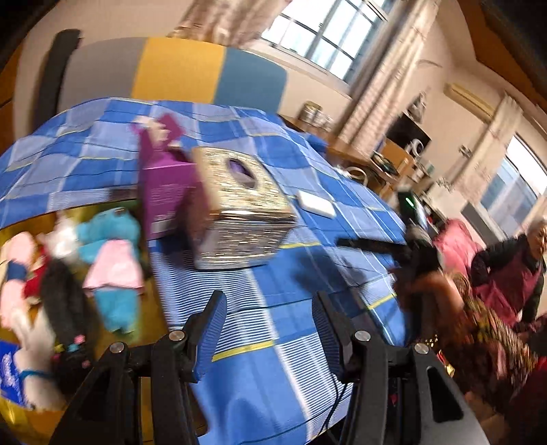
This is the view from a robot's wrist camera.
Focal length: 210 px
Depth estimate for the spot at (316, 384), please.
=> approx. 20.4 centimetres
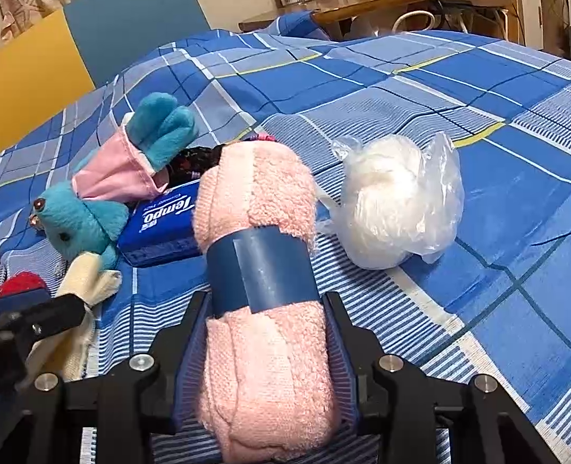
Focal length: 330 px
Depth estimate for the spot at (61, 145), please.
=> approx. 56.6 centimetres
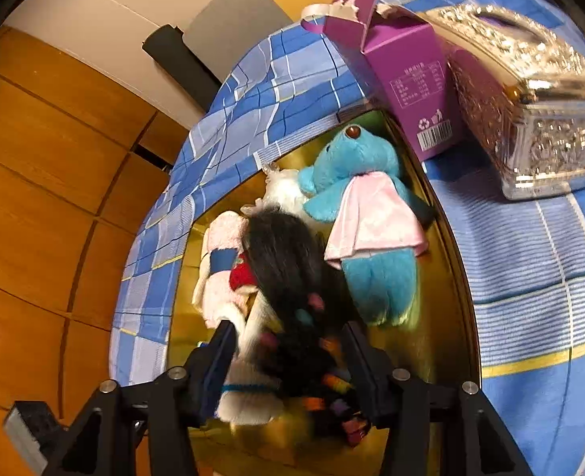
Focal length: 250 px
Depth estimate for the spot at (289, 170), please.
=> approx. 22.8 centimetres
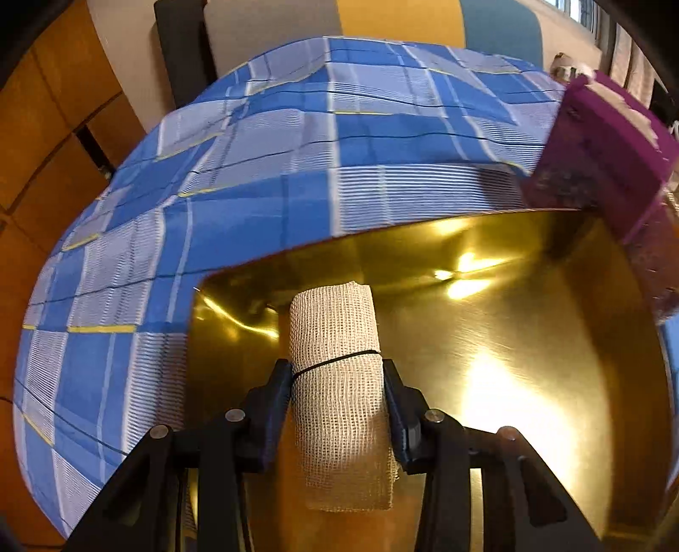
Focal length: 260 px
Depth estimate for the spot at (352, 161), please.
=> approx. 21.6 centimetres
